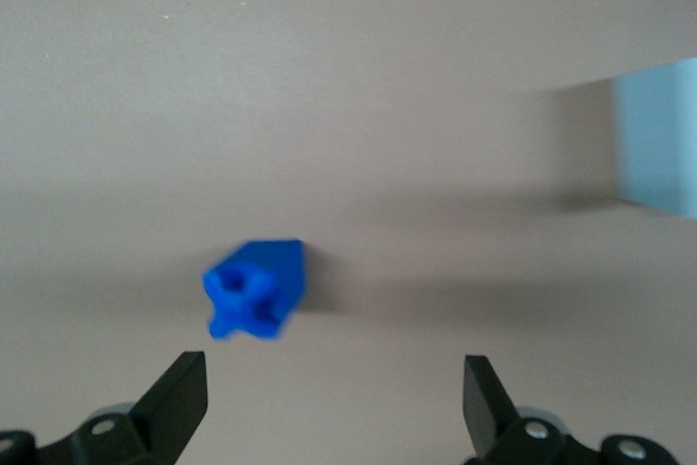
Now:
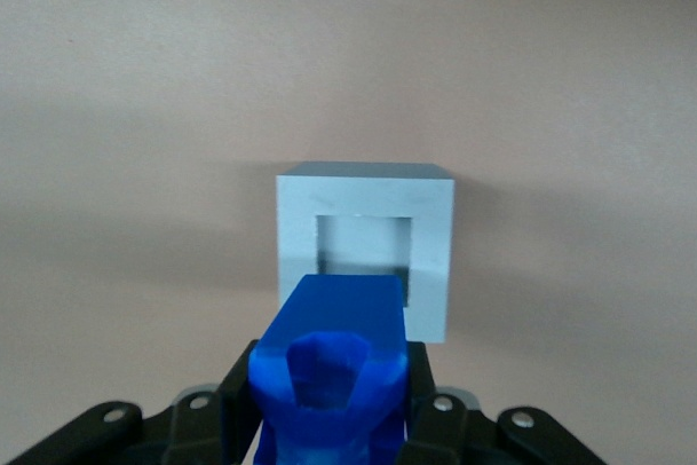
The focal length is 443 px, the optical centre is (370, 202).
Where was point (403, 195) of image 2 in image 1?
out of view
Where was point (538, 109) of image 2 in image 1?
out of view
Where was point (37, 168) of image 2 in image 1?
[358, 126]
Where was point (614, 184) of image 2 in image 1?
out of view
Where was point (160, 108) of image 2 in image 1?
[473, 47]
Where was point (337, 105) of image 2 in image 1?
[645, 13]
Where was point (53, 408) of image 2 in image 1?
[384, 359]
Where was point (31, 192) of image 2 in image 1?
[354, 151]
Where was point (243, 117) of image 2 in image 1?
[554, 41]
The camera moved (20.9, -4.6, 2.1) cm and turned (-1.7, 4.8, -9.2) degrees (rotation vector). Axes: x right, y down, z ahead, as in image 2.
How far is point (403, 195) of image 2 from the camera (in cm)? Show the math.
Same point in image 1: out of view, so can't triangulate
Depth: about 23.2 cm
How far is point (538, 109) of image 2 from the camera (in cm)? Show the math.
Same point in image 1: out of view, so can't triangulate
Depth: about 29.8 cm
